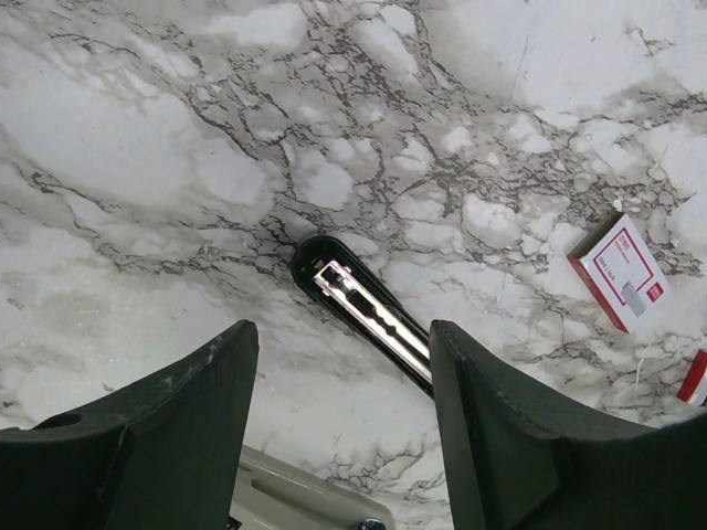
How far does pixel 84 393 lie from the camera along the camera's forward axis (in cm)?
22.3

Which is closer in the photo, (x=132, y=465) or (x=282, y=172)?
(x=132, y=465)

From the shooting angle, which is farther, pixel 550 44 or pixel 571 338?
pixel 571 338

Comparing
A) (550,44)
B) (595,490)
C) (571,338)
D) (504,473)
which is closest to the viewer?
(595,490)

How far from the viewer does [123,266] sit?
21.3cm

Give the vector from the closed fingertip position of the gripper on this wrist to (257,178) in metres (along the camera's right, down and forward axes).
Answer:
(-0.041, -0.060, 0.069)

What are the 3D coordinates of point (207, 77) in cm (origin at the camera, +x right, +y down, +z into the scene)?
(-6.1, -7.8, 20.2)

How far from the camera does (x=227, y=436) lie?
0.369ft

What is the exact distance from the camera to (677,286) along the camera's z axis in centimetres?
30.2

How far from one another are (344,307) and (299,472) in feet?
0.356

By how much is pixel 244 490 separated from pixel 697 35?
1.132 ft

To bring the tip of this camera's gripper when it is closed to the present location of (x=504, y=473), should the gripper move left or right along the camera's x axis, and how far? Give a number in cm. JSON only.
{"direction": "right", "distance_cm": 2.6}

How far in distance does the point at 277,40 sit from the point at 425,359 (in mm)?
160

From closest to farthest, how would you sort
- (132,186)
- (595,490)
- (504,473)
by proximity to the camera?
(595,490) < (504,473) < (132,186)

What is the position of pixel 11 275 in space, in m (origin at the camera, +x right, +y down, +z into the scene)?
(-0.143, 0.004, 0.203)

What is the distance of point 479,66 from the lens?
0.757ft

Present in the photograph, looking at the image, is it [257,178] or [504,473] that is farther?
[257,178]

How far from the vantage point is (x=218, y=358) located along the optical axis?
10.8cm

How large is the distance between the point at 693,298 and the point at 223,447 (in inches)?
12.78

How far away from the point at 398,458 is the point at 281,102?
20.6 cm

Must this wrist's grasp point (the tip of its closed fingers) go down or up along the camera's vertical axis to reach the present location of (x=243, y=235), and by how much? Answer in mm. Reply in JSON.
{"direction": "up", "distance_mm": 34}

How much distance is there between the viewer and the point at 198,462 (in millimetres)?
93

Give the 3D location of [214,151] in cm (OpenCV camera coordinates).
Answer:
(-6.0, -4.9, 21.1)

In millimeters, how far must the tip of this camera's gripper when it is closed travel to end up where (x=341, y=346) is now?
104

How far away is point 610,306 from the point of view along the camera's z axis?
28.0 centimetres

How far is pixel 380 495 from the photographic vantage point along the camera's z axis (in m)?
0.283

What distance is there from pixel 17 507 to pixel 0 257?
189mm
